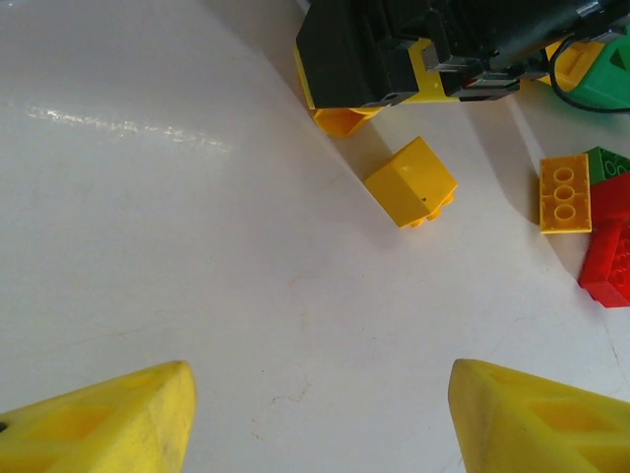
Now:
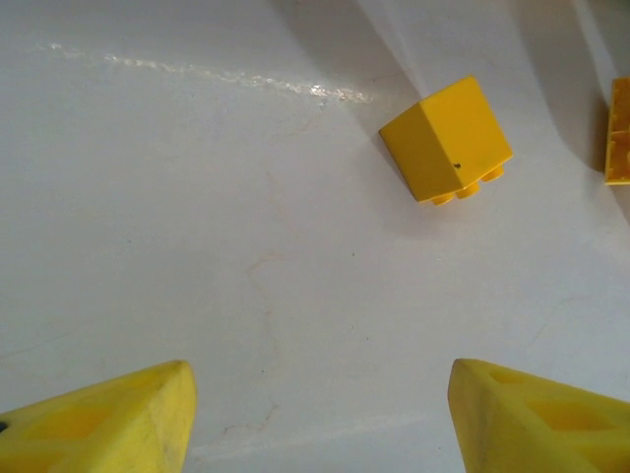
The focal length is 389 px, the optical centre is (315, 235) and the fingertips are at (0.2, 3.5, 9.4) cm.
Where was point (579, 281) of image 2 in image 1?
[528, 304]
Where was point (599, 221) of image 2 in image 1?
[539, 260]
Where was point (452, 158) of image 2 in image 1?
[419, 194]
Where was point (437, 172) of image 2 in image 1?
[410, 205]
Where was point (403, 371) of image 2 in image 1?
[403, 366]
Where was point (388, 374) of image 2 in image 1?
[391, 368]
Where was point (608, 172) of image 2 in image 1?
[542, 224]
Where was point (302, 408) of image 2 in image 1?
[329, 388]
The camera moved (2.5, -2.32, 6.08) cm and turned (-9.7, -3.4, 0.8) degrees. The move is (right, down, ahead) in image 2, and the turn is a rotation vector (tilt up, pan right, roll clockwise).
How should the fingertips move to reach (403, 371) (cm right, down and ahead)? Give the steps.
In image 1: (403, 366)
Lens distortion: small
Corrected for the turn = (403, 366) rotated by (9.7, 3.4, -0.8) degrees = (425, 296)
Parallax in y = 296 - 371 = -75 px
Pixels from centre = 296 - 235 = 61 px
Depth = (focal length * move down - pixels from centre * move ahead) / parallax = (389 * (-2.32) - 61 * 6.08) / (-75) = (-902.48 - 370.88) / (-75) = -1273.36 / (-75) = 17.0 cm
Right of the camera = (x - centre x) * depth / focal length = (403 - 315) * 17.0 / 389 = 3.8 cm
Down from the camera = (y - centre y) * depth / focal length = (371 - 235) * 17.0 / 389 = 5.9 cm
Offset = (right, down, depth) - fingertips = (3.8, 5.9, 17.0) - (0.2, 3.5, 9.4) = (3.6, 2.4, 7.6) cm
Would closing now pinch that exact spot? no
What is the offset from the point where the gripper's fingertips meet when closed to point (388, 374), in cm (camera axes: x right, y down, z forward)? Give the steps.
In image 1: (391, 368)
Lens distortion: small
Corrected for the turn = (391, 368) rotated by (9.7, 3.4, -0.8) degrees = (413, 298)
Parallax in y = 298 - 374 = -76 px
Pixels from centre = 298 - 235 = 63 px
Depth = (focal length * move down - pixels from centre * move ahead) / parallax = (389 * (-2.32) - 63 * 6.08) / (-76) = (-902.48 - 383.04) / (-76) = -1285.52 / (-76) = 16.9 cm
Right of the camera = (x - centre x) * depth / focal length = (388 - 315) * 16.9 / 389 = 3.2 cm
Down from the camera = (y - centre y) * depth / focal length = (374 - 235) * 16.9 / 389 = 6.0 cm
Offset = (right, down, depth) - fingertips = (3.2, 6.0, 16.9) - (0.2, 3.5, 9.4) = (3.0, 2.5, 7.5) cm
Would closing now pinch that exact spot? no
